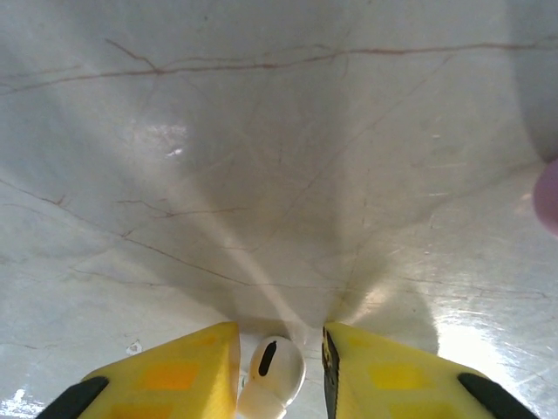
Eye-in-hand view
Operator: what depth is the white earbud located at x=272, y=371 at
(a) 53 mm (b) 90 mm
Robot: (b)
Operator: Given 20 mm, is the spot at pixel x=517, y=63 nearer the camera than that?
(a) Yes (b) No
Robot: (b)
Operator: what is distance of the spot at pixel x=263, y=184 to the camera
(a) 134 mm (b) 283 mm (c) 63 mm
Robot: (c)
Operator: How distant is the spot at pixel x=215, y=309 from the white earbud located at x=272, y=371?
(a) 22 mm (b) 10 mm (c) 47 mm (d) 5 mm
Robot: (a)
